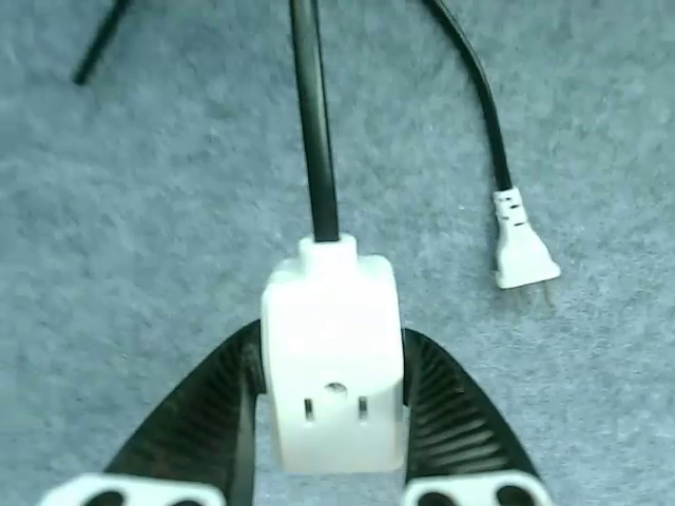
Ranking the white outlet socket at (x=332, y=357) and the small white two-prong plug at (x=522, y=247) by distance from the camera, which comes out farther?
small white two-prong plug
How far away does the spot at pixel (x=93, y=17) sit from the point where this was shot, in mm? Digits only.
163
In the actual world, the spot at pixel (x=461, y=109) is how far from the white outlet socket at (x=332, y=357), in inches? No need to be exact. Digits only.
4
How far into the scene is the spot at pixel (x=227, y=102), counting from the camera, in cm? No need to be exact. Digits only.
17
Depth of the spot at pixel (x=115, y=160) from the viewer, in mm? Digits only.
183
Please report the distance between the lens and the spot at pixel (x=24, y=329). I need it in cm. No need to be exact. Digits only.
21
